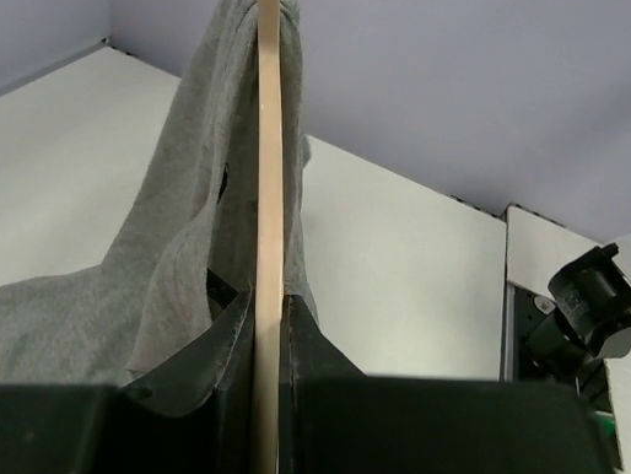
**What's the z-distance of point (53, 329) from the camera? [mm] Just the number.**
390

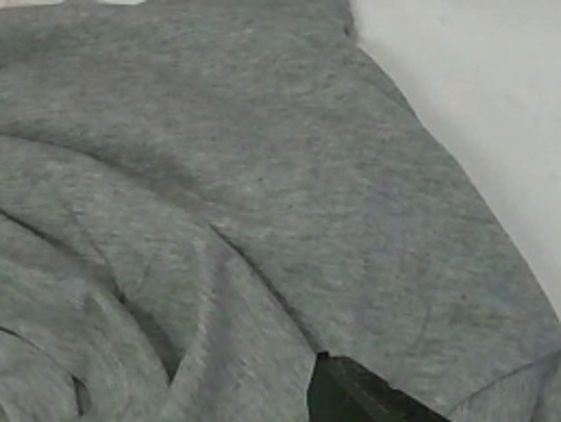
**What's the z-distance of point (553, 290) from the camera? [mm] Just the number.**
371

